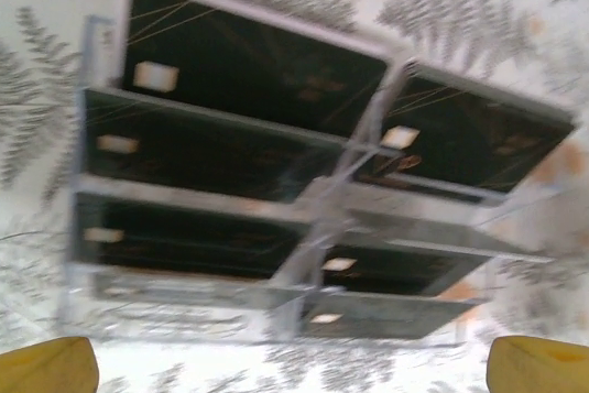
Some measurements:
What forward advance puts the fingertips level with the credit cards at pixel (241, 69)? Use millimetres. approximately 75 millimetres
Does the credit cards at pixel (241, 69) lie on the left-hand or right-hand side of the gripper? left
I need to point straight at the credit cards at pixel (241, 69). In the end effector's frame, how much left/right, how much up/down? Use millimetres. left: 21 millimetres; up: 48 millimetres
